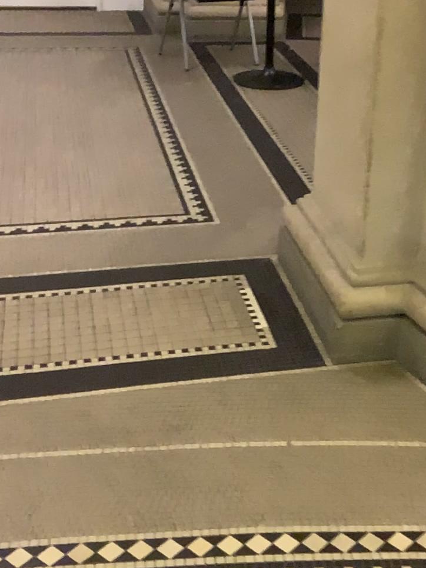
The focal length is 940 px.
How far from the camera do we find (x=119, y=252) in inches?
132

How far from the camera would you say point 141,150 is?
4329 mm

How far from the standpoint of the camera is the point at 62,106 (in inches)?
195

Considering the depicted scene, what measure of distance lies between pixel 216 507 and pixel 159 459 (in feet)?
0.74

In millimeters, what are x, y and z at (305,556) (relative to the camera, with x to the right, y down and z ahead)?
(197, 574, 2057)

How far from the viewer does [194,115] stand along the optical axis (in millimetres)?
4835

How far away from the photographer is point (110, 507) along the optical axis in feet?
7.18

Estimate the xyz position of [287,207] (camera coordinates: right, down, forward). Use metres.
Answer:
(0.27, -0.28, 3.40)

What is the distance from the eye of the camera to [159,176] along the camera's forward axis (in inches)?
158

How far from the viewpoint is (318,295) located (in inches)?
115

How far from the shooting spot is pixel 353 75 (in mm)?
2542

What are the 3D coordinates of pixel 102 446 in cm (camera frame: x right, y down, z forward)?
(-27, 39, 240)

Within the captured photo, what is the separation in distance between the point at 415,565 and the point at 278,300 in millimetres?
1178

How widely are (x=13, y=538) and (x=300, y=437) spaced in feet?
2.42

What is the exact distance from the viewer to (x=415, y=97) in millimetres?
2518
